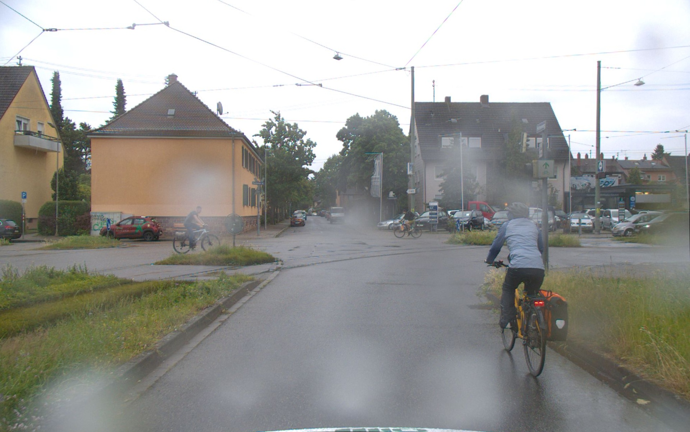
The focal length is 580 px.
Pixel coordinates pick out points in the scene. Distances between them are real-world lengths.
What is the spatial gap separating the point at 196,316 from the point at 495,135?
59.8 m

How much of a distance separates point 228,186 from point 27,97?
21.4 m

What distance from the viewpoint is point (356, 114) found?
2629 inches

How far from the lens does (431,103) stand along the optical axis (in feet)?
224

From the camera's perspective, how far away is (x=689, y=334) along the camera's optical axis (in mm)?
5728

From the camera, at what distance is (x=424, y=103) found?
68.2 m

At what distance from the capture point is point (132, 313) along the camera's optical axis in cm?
798

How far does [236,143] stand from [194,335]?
1383 inches

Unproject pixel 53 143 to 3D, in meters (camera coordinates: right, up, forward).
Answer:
(-26.02, 5.73, 50.81)

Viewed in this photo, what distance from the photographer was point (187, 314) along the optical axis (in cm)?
770

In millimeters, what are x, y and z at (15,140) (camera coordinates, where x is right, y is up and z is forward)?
(-27139, 5508, 46969)

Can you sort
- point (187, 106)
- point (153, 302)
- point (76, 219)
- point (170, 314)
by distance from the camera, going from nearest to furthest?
1. point (170, 314)
2. point (153, 302)
3. point (76, 219)
4. point (187, 106)

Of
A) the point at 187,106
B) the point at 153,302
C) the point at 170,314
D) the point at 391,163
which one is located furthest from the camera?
the point at 391,163

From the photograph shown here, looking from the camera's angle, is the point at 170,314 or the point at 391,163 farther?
the point at 391,163

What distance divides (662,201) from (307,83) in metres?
53.7

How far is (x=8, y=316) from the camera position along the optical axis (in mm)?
8157

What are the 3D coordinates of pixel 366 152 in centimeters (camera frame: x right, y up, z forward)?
(160, 584, 5939)

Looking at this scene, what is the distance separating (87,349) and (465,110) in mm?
65416

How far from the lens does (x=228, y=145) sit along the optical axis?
135 feet

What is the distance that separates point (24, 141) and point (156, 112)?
1336cm

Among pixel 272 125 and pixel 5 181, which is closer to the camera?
pixel 5 181

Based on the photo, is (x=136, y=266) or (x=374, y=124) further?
(x=374, y=124)

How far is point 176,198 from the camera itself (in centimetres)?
4085
